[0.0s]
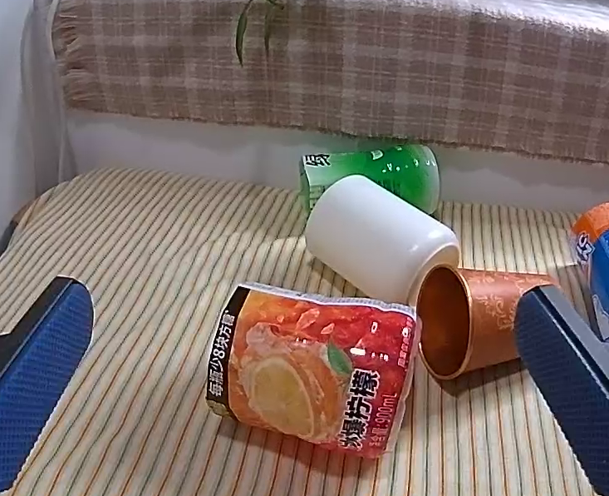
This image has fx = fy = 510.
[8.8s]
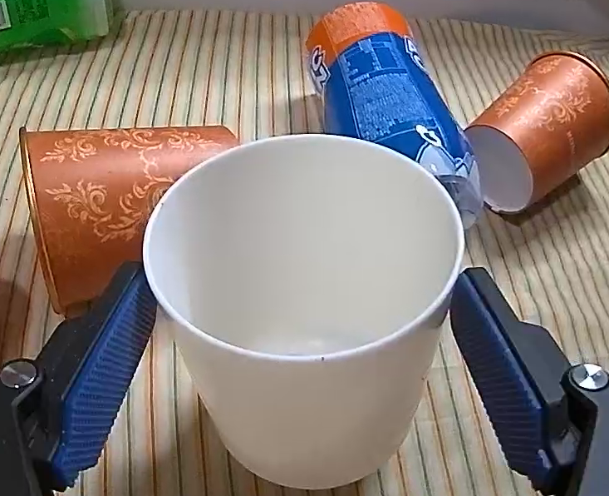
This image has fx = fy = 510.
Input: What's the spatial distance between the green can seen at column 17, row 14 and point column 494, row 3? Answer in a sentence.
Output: It comes to 0.361 metres.
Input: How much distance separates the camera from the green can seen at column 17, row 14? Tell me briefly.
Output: 0.249 metres.
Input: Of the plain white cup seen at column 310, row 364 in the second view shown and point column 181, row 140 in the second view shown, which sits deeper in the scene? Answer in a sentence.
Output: Point column 181, row 140 in the second view shown is the more distant one.
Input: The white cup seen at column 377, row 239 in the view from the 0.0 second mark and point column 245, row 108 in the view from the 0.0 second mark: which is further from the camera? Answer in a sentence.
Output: Point column 245, row 108 in the view from the 0.0 second mark, it's more distant.
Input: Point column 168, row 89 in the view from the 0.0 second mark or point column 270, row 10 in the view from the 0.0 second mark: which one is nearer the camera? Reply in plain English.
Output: Closer: point column 270, row 10 in the view from the 0.0 second mark
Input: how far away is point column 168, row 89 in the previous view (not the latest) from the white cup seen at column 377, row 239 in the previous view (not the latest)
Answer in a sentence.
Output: They're about 0.260 metres apart.
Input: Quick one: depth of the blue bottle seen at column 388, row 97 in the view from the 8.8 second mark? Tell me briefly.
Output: 0.216 metres or so.
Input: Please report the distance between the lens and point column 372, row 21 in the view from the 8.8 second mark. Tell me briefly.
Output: 0.248 metres or so.
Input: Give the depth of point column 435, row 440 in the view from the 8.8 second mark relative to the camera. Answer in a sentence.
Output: It's 0.199 metres away.
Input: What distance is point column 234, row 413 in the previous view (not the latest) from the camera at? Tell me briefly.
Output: Roughly 0.265 metres from the viewpoint.
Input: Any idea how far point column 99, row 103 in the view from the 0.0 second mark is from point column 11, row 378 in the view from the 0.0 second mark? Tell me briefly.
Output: Just about 0.473 metres.
